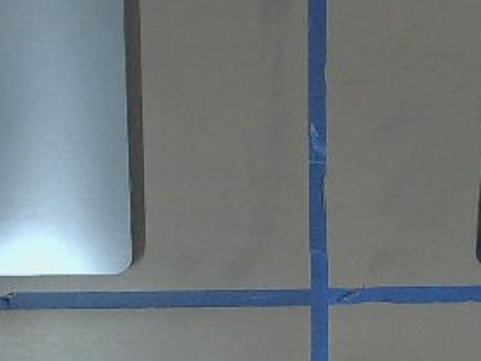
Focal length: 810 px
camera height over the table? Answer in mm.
The camera is 462mm above the table.
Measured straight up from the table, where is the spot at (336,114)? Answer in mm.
Measured up from the table, the spot at (336,114) is at 0mm.
